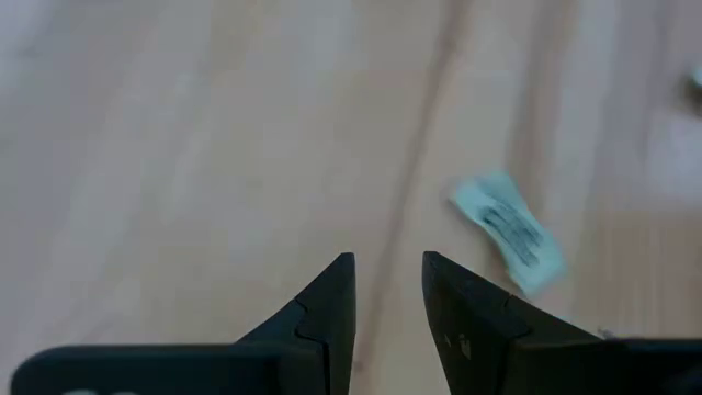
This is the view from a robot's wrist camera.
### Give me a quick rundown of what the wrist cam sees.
A blurry close view of a pale wood-grain surface with a small light teal packet with dark print lying right of center. Two black gripper fingers come in from the bottom edge. Part of another small object is cut off at the right edge.

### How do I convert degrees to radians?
Multiply the degrees by pi and divide by 180.

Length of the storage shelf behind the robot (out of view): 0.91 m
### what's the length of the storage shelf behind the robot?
The storage shelf is 0.91 m long, per the given note.

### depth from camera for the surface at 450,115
Approx. 177 mm.

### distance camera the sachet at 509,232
Approx. 168 mm.

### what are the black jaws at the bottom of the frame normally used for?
Gripping and picking up objects

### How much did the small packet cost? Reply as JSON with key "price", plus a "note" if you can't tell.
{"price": null, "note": "can't tell the price from the photo"}

